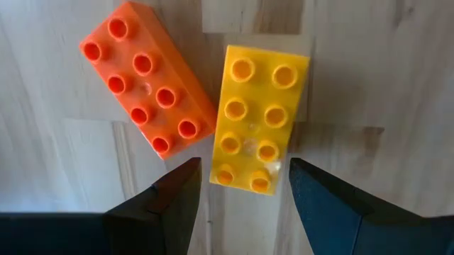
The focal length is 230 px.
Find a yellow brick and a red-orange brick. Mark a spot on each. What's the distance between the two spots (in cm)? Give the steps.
Yellow brick: at (260, 118), depth ≈ 9.4 cm
Red-orange brick: at (147, 88), depth ≈ 10.0 cm
Gap across the image ≈ 5.0 cm
Depth gap = 10.0 - 9.4 = 0.6 cm
Straight-line distance = √(gap across the image² + depth gap²) = √(5.0² + 0.6²) = 5.0 cm
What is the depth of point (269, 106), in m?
0.09
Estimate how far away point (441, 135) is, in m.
0.11
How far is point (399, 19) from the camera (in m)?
0.09
